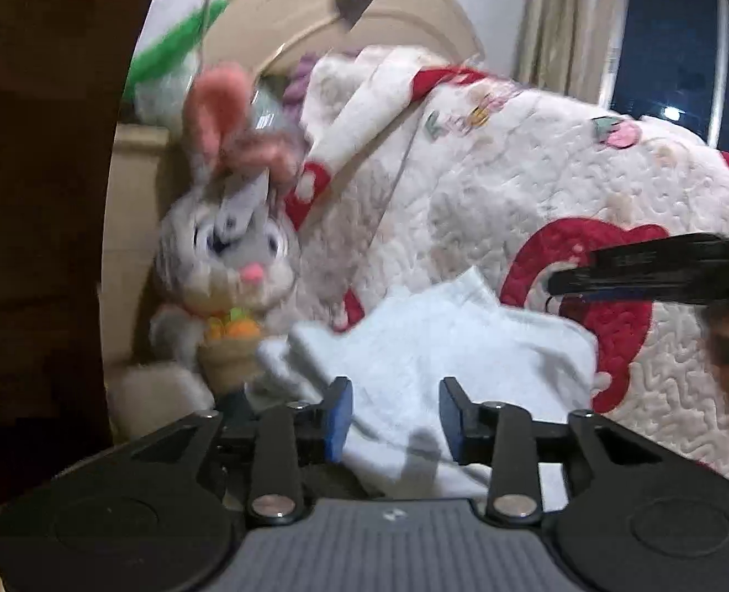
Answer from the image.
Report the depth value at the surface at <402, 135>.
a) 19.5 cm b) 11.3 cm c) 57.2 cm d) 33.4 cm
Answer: c) 57.2 cm
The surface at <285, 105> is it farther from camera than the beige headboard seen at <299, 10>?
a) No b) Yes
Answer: a) No
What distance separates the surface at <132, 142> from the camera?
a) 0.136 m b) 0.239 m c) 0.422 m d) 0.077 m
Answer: c) 0.422 m
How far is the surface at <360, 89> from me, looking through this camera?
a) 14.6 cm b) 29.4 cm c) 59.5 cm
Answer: c) 59.5 cm
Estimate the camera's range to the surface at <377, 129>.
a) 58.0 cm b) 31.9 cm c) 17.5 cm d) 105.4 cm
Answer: a) 58.0 cm
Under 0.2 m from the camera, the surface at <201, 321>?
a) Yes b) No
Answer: b) No
